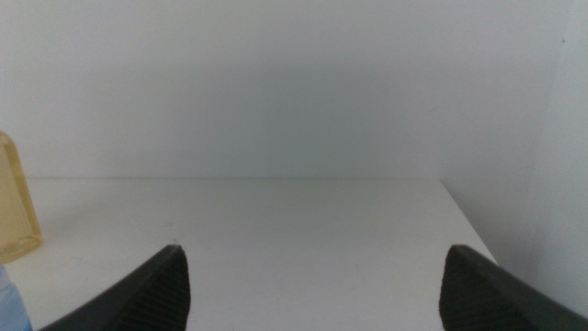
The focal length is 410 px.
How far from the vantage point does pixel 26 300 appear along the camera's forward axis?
1.320 ft

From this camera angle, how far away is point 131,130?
64.6 centimetres

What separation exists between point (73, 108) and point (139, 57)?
0.135m

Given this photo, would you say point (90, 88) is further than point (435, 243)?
Yes

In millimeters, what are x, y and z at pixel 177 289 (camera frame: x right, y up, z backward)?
(-29, -32, -110)

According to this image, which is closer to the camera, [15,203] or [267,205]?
[15,203]

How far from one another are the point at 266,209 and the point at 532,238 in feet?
1.375

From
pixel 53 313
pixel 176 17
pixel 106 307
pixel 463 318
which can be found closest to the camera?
pixel 106 307

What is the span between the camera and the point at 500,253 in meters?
0.706

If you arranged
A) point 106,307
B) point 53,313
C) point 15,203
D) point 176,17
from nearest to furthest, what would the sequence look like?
point 106,307 < point 53,313 < point 15,203 < point 176,17

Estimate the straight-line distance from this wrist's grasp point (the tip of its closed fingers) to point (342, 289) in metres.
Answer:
0.315

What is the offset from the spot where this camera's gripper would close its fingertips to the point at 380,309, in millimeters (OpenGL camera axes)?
(80, -100, -270)

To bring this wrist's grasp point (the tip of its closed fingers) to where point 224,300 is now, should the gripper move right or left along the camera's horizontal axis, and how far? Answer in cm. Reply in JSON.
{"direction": "left", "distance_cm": 6.8}

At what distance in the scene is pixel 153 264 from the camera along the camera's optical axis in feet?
0.338

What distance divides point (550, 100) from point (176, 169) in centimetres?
56.9

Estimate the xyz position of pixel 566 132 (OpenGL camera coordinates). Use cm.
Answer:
(37.7, 4.7, -56.3)

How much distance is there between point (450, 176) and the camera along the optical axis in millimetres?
653

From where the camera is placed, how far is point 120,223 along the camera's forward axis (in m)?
0.541

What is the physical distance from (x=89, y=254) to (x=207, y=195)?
18.4 cm

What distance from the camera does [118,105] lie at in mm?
631

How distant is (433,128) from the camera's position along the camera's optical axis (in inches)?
24.55

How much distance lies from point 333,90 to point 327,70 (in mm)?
31

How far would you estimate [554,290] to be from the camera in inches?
23.20

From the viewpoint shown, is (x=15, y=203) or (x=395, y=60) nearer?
(x=15, y=203)

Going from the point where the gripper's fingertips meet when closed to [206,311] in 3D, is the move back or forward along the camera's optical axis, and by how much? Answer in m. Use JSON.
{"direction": "forward", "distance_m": 0.269}

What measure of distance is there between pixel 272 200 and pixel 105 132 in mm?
286

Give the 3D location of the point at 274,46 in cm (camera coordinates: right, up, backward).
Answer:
(-1.9, 17.0, -58.5)
